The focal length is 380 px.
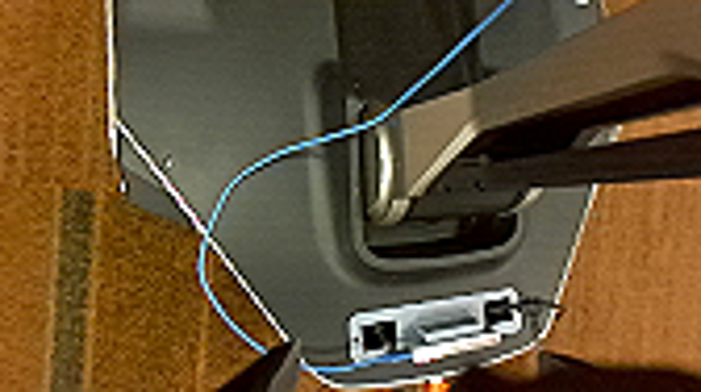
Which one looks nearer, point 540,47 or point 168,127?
point 168,127

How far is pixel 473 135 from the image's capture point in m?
0.270

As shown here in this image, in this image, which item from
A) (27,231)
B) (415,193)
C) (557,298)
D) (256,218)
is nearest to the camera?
(415,193)

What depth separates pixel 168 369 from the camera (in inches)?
25.98

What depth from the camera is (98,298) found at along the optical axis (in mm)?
626

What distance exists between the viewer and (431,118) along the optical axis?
0.300 metres

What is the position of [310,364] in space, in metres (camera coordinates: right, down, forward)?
(-0.042, 0.178, 0.398)

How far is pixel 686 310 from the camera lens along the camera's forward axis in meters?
1.064

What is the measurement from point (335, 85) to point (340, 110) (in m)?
0.029

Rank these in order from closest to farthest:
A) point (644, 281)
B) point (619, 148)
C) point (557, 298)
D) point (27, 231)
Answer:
1. point (619, 148)
2. point (557, 298)
3. point (27, 231)
4. point (644, 281)

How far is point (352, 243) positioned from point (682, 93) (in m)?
0.301

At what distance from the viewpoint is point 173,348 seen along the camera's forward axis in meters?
0.660

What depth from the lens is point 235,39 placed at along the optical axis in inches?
15.92

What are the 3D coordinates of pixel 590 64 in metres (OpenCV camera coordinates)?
(0.116, -0.064, 0.183)

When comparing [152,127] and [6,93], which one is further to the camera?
[6,93]

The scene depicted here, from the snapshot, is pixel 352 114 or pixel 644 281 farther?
pixel 644 281

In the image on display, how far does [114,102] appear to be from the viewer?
0.361 meters

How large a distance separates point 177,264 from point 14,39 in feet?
1.402

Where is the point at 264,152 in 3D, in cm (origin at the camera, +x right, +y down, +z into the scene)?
(-9.1, -4.7, 40.3)

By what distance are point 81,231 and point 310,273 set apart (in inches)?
17.62

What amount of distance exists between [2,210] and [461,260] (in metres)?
0.685

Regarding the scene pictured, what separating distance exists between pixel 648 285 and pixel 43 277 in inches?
53.63

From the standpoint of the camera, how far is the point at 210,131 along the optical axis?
39.4 centimetres
